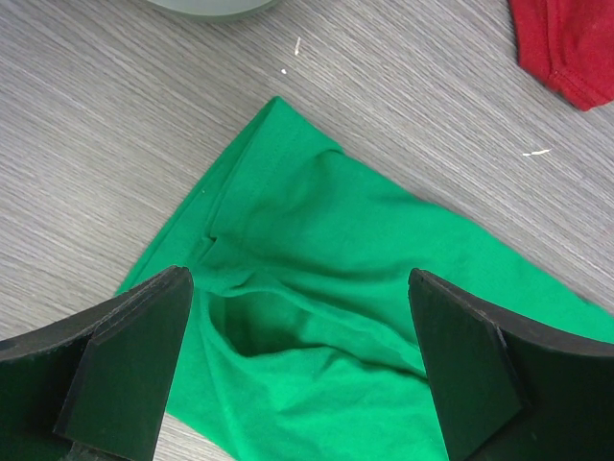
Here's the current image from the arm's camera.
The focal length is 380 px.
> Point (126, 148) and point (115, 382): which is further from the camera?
Point (126, 148).
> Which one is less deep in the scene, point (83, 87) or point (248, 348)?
Point (83, 87).
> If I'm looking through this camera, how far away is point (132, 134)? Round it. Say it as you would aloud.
Twenty-two centimetres.
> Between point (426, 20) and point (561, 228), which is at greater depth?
Point (561, 228).
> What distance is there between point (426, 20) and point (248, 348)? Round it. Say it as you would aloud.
Twenty-five centimetres.
